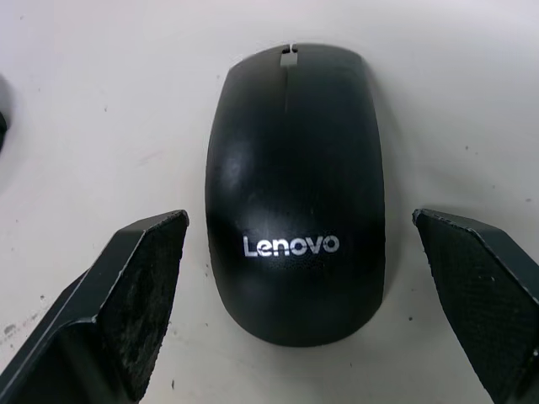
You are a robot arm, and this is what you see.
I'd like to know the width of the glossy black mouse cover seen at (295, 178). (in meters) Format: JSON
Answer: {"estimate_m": 0.052}
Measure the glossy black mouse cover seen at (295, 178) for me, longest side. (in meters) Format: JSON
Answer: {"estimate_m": 0.101}
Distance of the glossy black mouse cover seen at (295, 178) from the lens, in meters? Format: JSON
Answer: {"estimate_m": 0.092}
